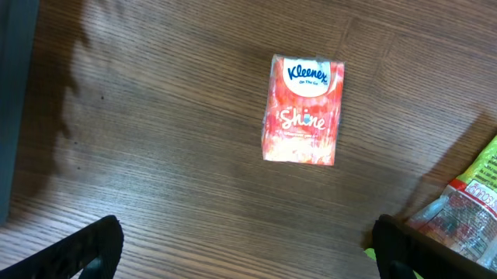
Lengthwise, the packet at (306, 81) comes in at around 7.2 cm.
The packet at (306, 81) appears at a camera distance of 17.1 cm.
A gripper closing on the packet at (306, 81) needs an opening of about 5.2 cm.
